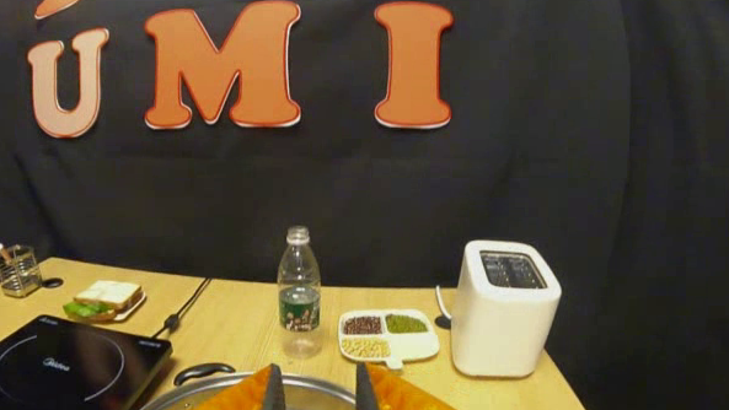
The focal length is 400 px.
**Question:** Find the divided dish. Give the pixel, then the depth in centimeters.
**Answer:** (389, 334), 59.6 cm

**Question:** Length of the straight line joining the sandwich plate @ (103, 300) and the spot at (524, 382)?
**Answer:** About 69.3 cm.

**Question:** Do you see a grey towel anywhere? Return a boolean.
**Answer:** False

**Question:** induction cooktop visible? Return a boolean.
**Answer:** True

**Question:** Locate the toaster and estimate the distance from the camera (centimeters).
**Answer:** (504, 309), 46.9 cm

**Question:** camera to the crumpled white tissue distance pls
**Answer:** Can't see any crumpled white tissue.

